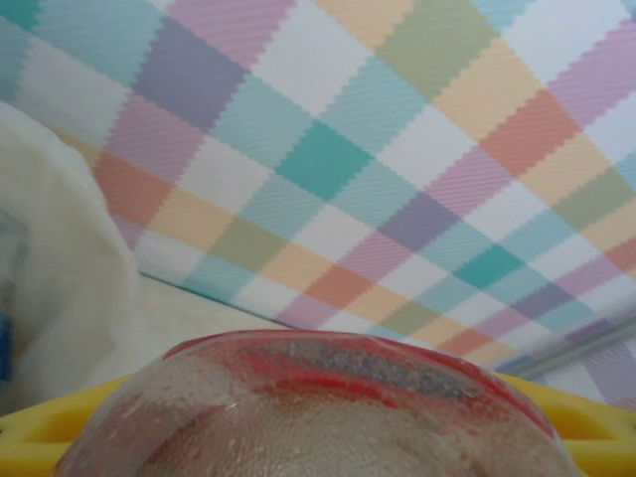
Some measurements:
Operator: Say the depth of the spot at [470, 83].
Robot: Approximately 0.411 meters.
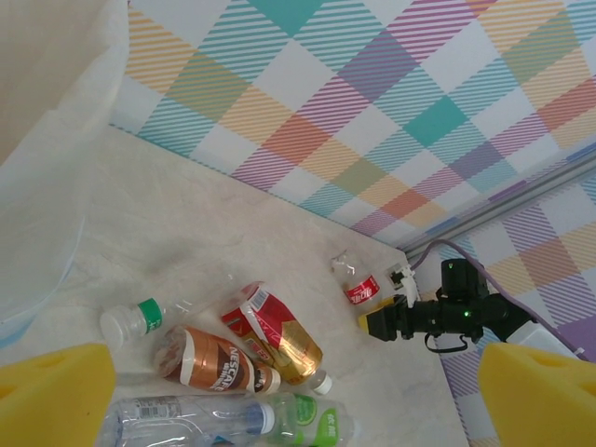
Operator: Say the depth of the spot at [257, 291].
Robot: Approximately 0.471 meters.
